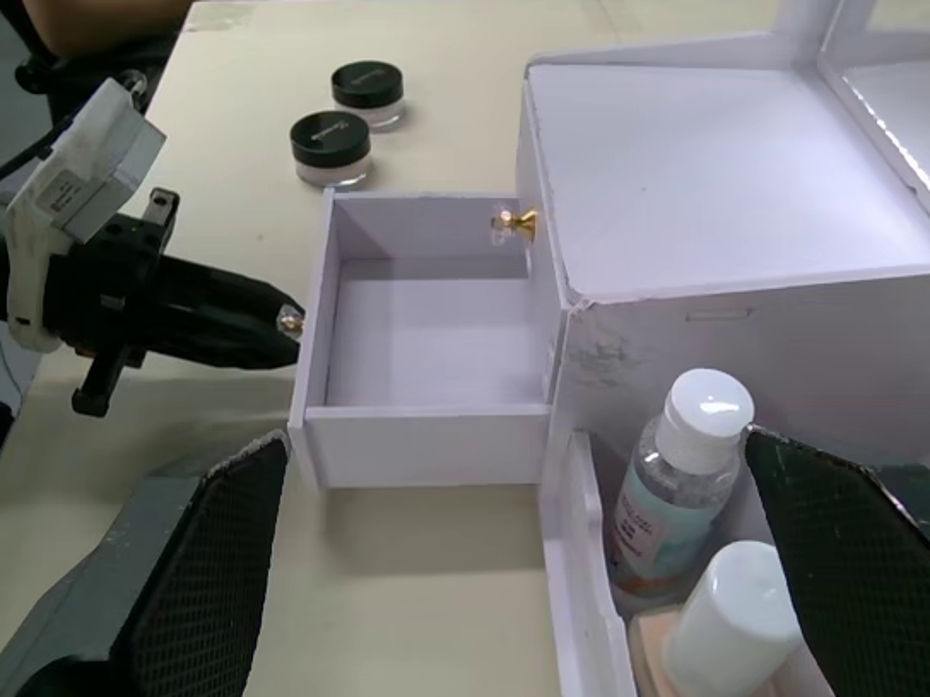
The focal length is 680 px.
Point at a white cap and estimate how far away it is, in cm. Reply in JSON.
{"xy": [706, 415], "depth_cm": 17.2}
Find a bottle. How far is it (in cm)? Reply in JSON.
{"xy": [684, 467], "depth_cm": 18.3}
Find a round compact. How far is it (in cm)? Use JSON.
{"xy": [330, 142], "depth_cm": 42.5}
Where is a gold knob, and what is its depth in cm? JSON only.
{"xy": [510, 222], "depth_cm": 27.1}
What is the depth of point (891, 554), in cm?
6.9
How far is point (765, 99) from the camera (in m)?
0.257
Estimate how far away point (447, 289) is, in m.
0.359
